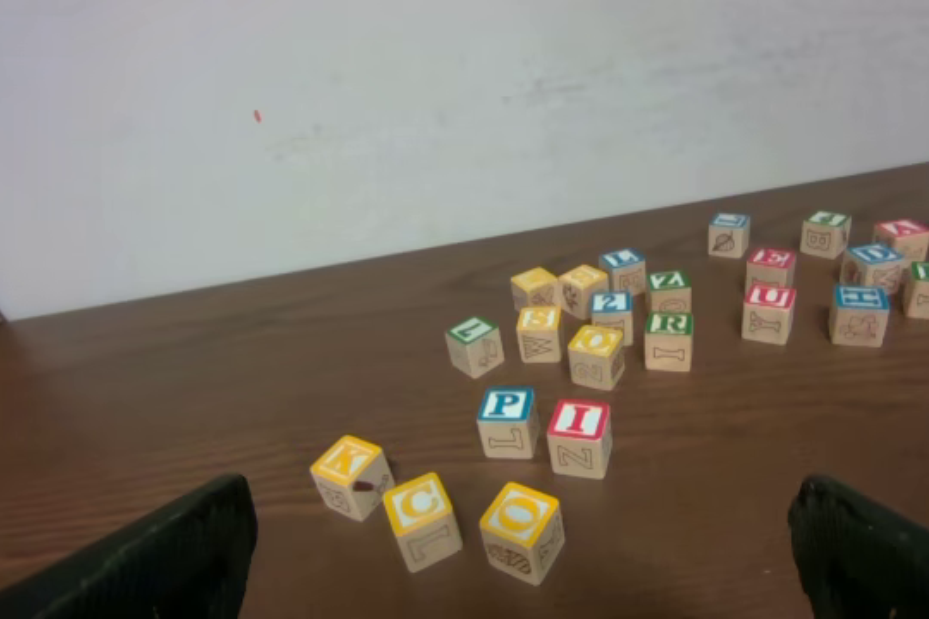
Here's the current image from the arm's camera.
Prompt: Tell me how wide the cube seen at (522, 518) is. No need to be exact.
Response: Roughly 4 cm

